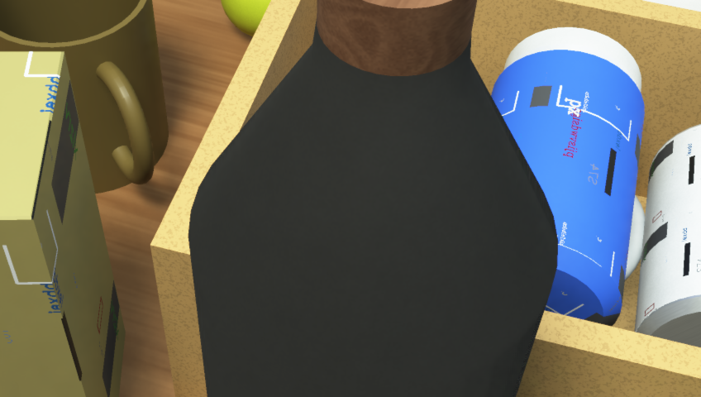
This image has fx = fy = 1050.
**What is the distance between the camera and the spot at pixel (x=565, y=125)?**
16in

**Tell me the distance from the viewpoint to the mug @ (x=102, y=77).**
19in

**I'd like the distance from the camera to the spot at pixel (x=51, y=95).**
14in

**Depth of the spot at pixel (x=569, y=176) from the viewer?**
15in

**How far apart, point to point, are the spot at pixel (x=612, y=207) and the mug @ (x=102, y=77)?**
10in

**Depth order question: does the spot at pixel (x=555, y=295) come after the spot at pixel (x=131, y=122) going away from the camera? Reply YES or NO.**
NO

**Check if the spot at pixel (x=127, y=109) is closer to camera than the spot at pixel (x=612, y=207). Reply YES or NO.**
NO

